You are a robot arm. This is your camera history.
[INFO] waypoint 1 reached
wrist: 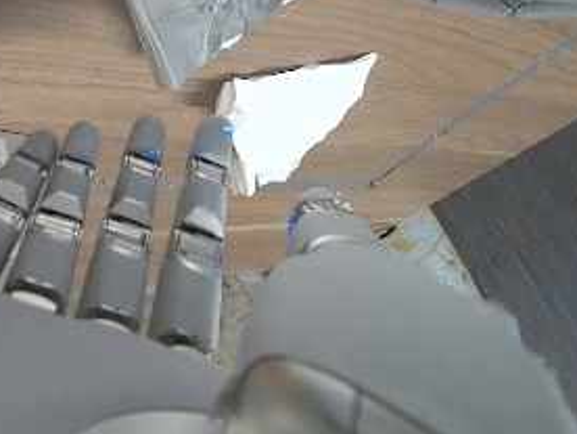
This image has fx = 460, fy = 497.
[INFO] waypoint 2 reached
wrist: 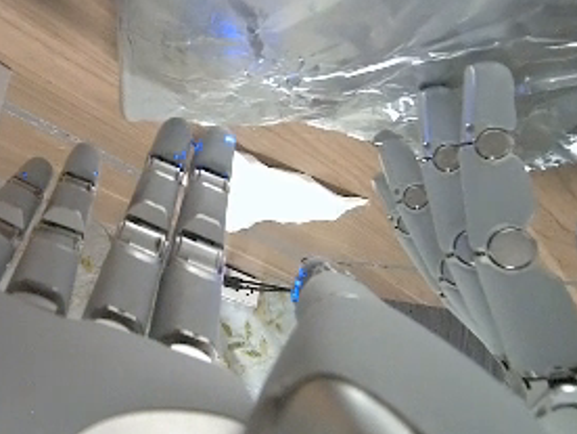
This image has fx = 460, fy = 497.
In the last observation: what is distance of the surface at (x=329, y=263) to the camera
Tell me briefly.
Roughly 58.5 cm.
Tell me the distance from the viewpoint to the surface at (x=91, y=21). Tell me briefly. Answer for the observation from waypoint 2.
That's 18.7 cm.
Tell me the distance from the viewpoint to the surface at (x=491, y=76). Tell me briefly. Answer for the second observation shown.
Depth: 17.8 cm.
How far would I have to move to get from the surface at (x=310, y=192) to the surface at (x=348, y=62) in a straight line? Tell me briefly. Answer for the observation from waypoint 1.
It's about 20.7 cm.
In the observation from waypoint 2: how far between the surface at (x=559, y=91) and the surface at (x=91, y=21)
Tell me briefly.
The distance is about 17.9 cm.
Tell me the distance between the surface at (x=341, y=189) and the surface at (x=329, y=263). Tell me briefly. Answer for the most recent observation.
They're about 25.3 cm apart.
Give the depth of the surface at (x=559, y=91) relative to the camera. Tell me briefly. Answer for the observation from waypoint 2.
Looks like 20.0 cm.
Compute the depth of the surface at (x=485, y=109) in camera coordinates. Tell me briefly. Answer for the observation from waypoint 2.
17.7 cm.
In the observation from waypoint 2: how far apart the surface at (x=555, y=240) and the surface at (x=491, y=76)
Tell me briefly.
Straight line: 22.0 cm.
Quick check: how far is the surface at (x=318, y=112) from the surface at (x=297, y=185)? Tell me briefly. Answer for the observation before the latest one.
About 15.1 cm, straight-line.
